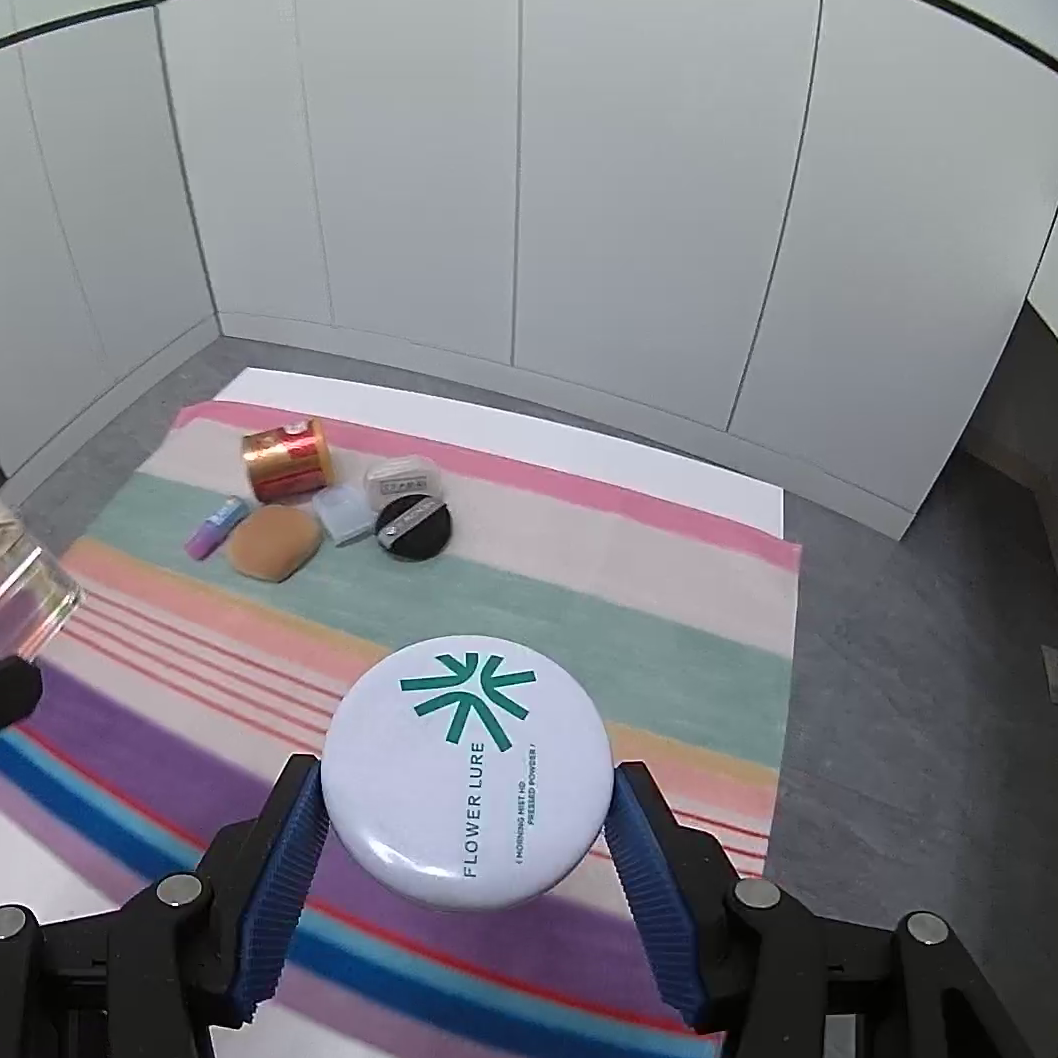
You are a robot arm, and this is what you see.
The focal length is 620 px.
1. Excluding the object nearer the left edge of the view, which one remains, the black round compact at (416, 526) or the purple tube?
The black round compact.
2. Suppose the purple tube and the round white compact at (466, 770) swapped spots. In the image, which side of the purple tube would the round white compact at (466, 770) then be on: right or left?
Left.
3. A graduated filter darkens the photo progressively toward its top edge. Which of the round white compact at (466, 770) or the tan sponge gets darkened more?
The tan sponge.
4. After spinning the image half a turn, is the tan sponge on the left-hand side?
No.
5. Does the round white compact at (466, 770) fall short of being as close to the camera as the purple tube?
No.
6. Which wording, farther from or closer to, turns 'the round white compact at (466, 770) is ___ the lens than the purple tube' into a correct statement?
Closer to.
